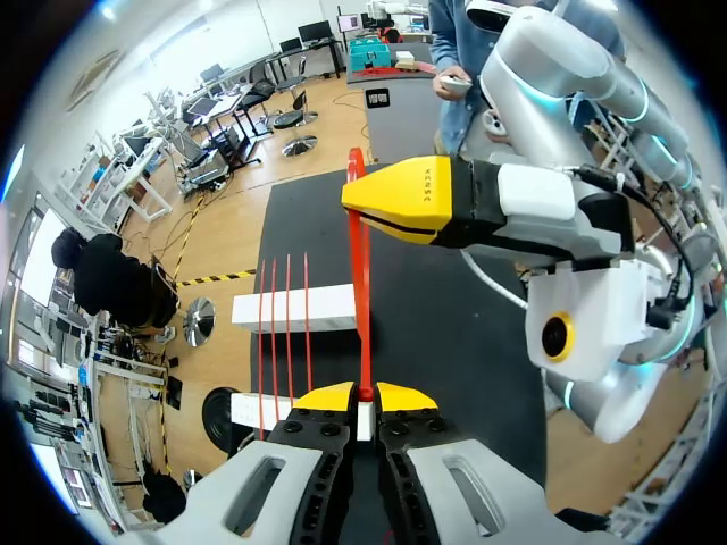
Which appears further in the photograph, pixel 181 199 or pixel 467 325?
pixel 181 199

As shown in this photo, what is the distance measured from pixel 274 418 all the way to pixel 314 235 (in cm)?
47.5

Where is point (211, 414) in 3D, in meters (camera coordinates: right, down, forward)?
(-0.707, 0.603, 0.784)

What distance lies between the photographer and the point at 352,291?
0.45 m

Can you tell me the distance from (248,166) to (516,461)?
9.632 ft

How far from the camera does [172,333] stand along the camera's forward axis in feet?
4.59

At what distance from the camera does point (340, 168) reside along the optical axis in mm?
1897

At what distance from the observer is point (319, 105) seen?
2.56 meters

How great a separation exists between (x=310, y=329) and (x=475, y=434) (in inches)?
16.94

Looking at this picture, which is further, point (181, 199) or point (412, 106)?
point (181, 199)

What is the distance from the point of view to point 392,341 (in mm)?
510

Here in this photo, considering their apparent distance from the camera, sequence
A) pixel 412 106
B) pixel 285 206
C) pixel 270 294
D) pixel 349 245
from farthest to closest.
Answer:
pixel 412 106 > pixel 285 206 > pixel 349 245 > pixel 270 294

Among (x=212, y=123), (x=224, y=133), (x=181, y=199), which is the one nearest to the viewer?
(x=224, y=133)

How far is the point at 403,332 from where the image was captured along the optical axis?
516 mm

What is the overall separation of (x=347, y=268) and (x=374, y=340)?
0.627 feet

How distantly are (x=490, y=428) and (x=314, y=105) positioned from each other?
3.65 metres

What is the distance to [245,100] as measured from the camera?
6.348ft

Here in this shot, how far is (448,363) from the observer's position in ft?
1.56

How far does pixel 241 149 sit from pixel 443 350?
2934 millimetres

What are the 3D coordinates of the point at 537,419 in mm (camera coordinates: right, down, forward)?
(389, 321, 384)

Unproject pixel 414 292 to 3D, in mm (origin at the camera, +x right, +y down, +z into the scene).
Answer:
(104, 26, 550)

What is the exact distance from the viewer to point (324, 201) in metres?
0.70

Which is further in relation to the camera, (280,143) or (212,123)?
(212,123)
